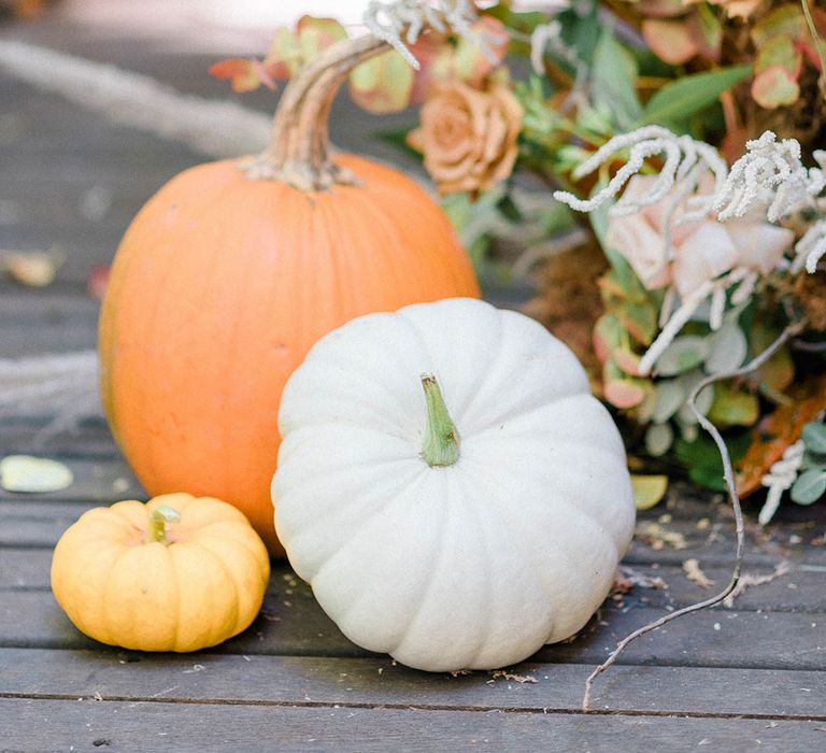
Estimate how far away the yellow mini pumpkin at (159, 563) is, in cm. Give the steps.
Edge pixels: (50, 573), (269, 573)
Physical span: about 8.1 cm
Span in the image = 269 - 50 = 219 px
Focal length: about 2490 px
Depth = focal length * physical span / span in the image = 2490 * 8.1 / 219 = 92.1 cm
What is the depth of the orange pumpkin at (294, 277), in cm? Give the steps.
Edge pixels: (389, 45), (105, 411)
Physical span: about 18.6 cm
Span in the image = sqrt((389 - 105)^2 + (411 - 45)^2) = 463 px
Depth = focal length * physical span / span in the image = 2490 * 18.6 / 463 = 100.0 cm
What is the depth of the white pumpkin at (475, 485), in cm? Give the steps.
Edge pixels: (454, 298), (454, 670)
Physical span: about 13.7 cm
Span in the image = 670 - 298 = 372 px
Depth = focal length * physical span / span in the image = 2490 * 13.7 / 372 = 91.7 cm
